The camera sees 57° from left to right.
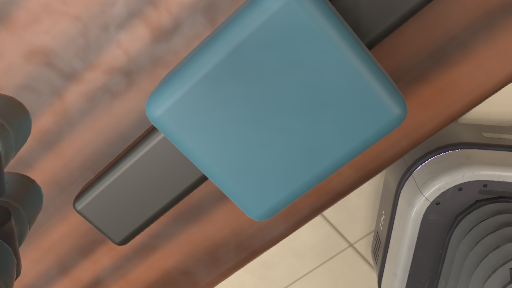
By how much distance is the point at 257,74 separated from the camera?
213 millimetres

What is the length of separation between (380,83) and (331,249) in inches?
44.13

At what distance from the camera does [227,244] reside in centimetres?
38.4

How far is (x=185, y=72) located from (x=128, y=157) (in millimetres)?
110

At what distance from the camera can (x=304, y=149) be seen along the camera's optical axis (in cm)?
22.7

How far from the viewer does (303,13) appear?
20.0cm

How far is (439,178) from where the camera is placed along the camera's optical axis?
900 mm

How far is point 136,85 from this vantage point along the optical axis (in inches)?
13.06

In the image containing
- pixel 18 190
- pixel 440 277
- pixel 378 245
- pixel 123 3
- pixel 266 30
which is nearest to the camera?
pixel 18 190

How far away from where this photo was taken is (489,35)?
30.4 centimetres

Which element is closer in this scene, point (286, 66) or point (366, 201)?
point (286, 66)

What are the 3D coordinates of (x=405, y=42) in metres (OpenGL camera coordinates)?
(0.097, 0.066, -0.309)

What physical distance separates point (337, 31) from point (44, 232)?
30.4 centimetres

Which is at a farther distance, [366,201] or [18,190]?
[366,201]

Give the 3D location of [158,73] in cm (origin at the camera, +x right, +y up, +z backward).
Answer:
(-6.7, 4.8, -32.7)

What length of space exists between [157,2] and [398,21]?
0.151 meters

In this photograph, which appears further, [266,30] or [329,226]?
[329,226]

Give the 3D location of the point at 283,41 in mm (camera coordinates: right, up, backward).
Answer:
(12, 44, -206)

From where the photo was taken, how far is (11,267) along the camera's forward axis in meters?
0.105

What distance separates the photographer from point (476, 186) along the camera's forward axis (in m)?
0.891

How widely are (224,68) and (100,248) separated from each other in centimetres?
24.6

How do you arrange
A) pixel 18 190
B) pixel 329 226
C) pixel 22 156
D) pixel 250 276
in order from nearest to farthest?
pixel 18 190 < pixel 22 156 < pixel 329 226 < pixel 250 276

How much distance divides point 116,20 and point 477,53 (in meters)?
0.236
